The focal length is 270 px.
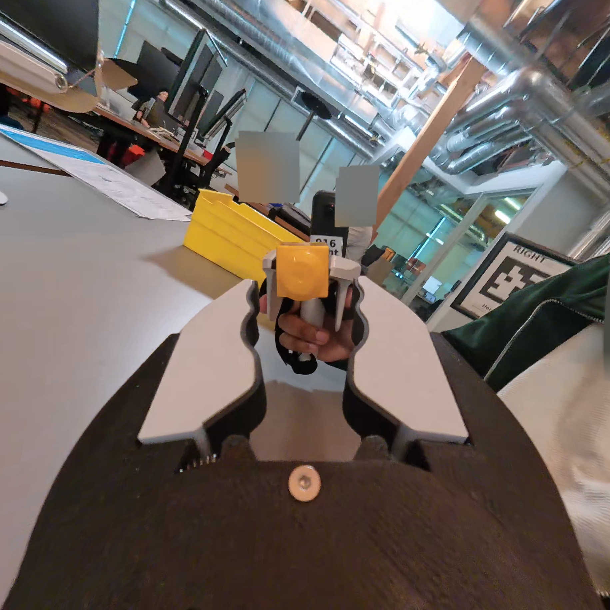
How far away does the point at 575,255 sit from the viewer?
2512mm

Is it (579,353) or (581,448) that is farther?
(579,353)

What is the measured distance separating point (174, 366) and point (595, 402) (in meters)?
0.350

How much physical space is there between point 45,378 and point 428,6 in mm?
3051

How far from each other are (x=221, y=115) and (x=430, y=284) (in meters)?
4.164

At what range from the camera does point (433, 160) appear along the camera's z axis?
12.168 feet

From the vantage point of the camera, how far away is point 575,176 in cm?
250.2

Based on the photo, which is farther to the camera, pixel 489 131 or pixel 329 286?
pixel 489 131

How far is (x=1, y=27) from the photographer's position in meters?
0.202

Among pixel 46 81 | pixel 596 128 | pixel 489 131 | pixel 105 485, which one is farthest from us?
pixel 489 131

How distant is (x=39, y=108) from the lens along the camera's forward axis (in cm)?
250.8

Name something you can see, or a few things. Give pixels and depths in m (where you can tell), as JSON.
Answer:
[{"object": "printed sheet", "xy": [103, 181]}, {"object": "yellow bin", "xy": [231, 237], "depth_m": 0.467}]

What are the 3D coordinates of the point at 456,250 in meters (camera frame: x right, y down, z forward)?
(2.534, -0.922, 4.431)

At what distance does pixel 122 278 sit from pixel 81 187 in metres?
0.278

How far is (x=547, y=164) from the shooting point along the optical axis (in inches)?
108.97

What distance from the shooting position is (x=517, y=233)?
2.673m

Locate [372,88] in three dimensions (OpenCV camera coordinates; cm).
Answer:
(100.0, -316.9, 386.1)

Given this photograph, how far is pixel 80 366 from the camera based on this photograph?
0.183m
